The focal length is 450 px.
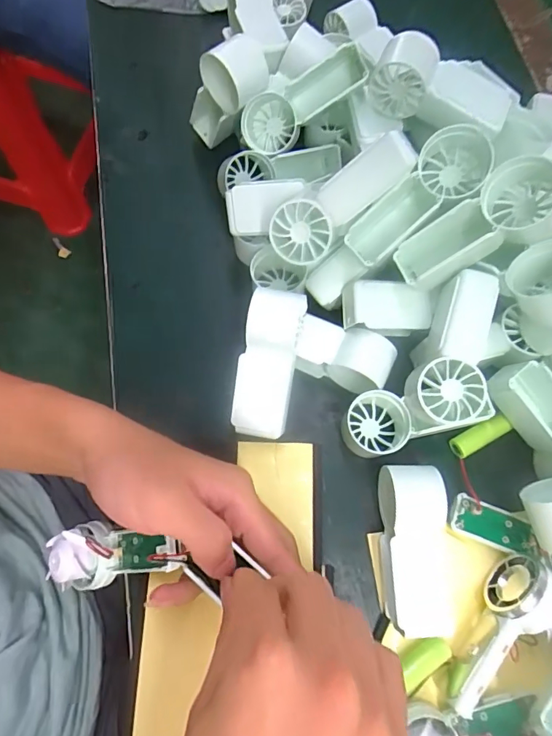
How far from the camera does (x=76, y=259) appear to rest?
114.0 centimetres

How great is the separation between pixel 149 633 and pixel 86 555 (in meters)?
0.06

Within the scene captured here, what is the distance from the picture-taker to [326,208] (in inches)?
10.62

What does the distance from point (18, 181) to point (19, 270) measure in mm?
222

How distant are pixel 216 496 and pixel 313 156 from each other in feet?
0.86

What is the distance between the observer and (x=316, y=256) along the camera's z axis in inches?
11.22

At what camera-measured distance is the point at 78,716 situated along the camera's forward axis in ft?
1.14

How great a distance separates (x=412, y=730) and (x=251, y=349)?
0.23 m

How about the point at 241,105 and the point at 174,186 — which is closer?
the point at 241,105

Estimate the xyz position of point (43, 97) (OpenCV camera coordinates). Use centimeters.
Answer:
(-58.8, -68.4, 114.9)

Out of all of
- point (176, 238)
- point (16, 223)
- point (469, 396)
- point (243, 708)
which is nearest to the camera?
point (243, 708)

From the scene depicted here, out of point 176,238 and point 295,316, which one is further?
point 176,238

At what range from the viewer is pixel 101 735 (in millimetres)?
374

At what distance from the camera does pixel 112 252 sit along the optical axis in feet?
1.20

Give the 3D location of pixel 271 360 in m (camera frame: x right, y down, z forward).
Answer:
(-0.003, -0.004, 0.286)

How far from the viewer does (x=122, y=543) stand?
280 millimetres

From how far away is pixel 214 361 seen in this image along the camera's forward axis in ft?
1.09

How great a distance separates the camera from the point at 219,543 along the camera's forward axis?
222 mm

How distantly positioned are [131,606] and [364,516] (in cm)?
15.7

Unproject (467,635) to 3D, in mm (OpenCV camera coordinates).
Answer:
(114, 160, 272)

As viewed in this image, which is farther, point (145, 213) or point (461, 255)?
point (145, 213)

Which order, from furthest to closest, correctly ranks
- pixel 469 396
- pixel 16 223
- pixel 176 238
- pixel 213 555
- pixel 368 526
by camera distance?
pixel 16 223
pixel 176 238
pixel 368 526
pixel 469 396
pixel 213 555

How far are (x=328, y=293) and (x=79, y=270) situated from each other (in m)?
0.95
